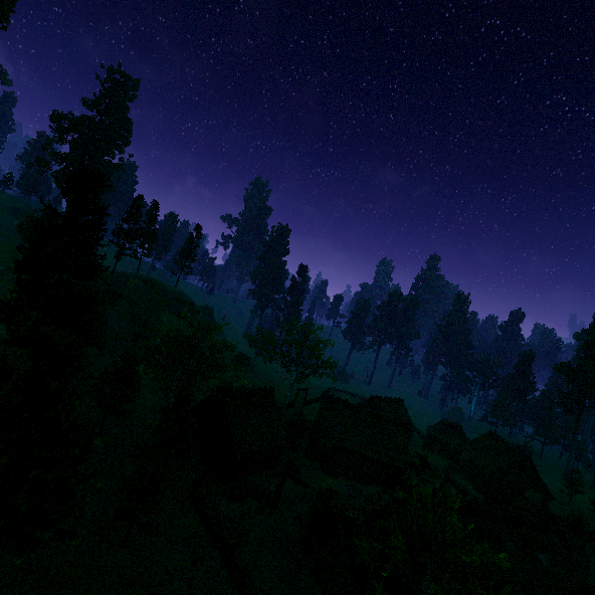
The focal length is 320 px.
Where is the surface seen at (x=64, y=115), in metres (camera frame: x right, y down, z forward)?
(-43.54, -34.01, 60.17)

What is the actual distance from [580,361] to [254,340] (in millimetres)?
73100

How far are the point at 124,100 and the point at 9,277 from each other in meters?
48.0

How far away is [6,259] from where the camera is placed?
53.5 m

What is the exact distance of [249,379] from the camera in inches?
2663

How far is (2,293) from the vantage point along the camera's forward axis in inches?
1887

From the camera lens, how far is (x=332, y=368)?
160 ft

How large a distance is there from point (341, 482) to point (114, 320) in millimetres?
42189

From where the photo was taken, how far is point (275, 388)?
68468 millimetres

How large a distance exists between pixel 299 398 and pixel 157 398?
31.7 metres

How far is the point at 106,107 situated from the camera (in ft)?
223

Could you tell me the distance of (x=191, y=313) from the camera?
71.8m

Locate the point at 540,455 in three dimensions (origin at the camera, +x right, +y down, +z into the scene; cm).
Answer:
(5641, 3695, 7510)

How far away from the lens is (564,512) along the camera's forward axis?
5057 cm

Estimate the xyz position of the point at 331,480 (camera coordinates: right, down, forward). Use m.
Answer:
(3.98, 21.72, 37.44)

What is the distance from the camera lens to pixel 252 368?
2888 inches
